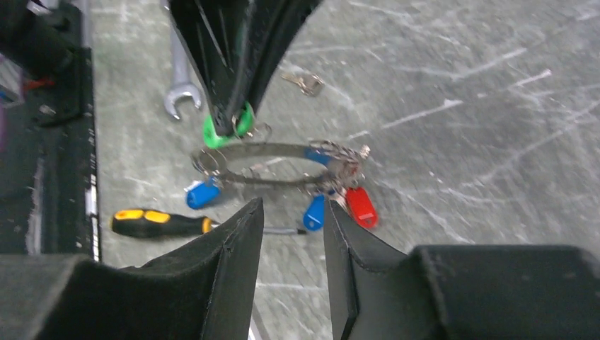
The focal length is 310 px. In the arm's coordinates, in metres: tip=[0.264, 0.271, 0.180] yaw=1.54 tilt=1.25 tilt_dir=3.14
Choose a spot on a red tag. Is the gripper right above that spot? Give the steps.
Red tag: pixel (359, 205)
Where the gripper would land: (313, 251)
Error right in the picture ≈ 0.047 m
Error up in the picture ≈ 0.042 m
Picture right, in the arm's axes = (cos(yaw), sin(yaw)) = (cos(1.54), sin(1.54)) = (0.031, 1.000)
Picture up, in the arm's axes = (-sin(yaw), cos(yaw)) = (-1.000, 0.031)
Move = error right × picture right + error up × picture up = 0.047 × (0.031, 1.000) + 0.042 × (-1.000, 0.031) = (-0.041, 0.048) m
New position = tip + move = (0.264, 0.271) + (-0.041, 0.048) = (0.223, 0.319) m
Length of the move = √((-0.041)² + 0.048²) = 0.063 m
Lined up (within 0.02 m)? 0.063 ≥ 0.02, so no
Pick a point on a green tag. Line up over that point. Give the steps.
Green tag: pixel (216, 132)
Where the gripper would land: (313, 251)
Error right in the picture ≈ -0.050 m
Error up in the picture ≈ 0.050 m
Picture right, in the arm's axes = (cos(yaw), sin(yaw)) = (cos(1.54), sin(1.54)) = (0.031, 1.000)
Picture up, in the arm's axes = (-sin(yaw), cos(yaw)) = (-1.000, 0.031)
Move = error right × picture right + error up × picture up = -0.050 × (0.031, 1.000) + 0.050 × (-1.000, 0.031) = (-0.052, -0.048) m
New position = tip + move = (0.264, 0.271) + (-0.052, -0.048) = (0.212, 0.223) m
Length of the move = √((-0.052)² + (-0.048)²) = 0.071 m
Lined up to begin with (within 0.02 m)? 0.071 ≥ 0.02, so no
